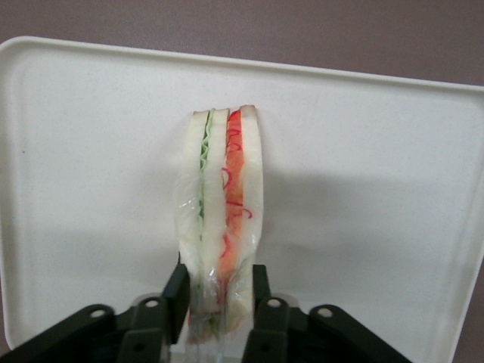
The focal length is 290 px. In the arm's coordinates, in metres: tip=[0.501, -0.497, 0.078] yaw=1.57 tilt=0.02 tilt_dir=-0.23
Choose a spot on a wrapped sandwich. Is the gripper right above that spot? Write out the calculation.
Wrapped sandwich: at (223, 189)
Where the gripper would land: (222, 279)
Offset right in the picture ≈ 0.002 m
Offset up in the picture ≈ 0.051 m
Picture right, in the arm's axes = (cos(yaw), sin(yaw)) = (cos(1.57), sin(1.57)) = (0.001, 1.000)
Picture up, in the arm's axes = (-sin(yaw), cos(yaw)) = (-1.000, 0.001)
Move = offset right · picture right + offset up · picture up = 0.002 · (0.001, 1.000) + 0.051 · (-1.000, 0.001) = (-0.051, 0.002) m
Goal = tip + move = (0.501, -0.497) + (-0.051, 0.002) = (0.450, -0.495) m
Length of the move = √((-0.051)² + 0.002²) = 0.051 m
Lined up (within 0.02 m)? 0.051 ≥ 0.02, so no
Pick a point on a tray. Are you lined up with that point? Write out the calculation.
Tray: at (363, 151)
Where the gripper would land: (222, 279)
Offset right in the picture ≈ 0.104 m
Offset up in the picture ≈ 0.065 m
Picture right, in the arm's axes = (cos(yaw), sin(yaw)) = (cos(1.57), sin(1.57)) = (0.001, 1.000)
Picture up, in the arm's axes = (-sin(yaw), cos(yaw)) = (-1.000, 0.001)
Move = offset right · picture right + offset up · picture up = 0.104 · (0.001, 1.000) + 0.065 · (-1.000, 0.001) = (-0.065, 0.104) m
Goal = tip + move = (0.501, -0.497) + (-0.065, 0.104) = (0.436, -0.393) m
Length of the move = √((-0.065)² + 0.104²) = 0.123 m
Lined up (within 0.02 m)? 0.123 ≥ 0.02, so no
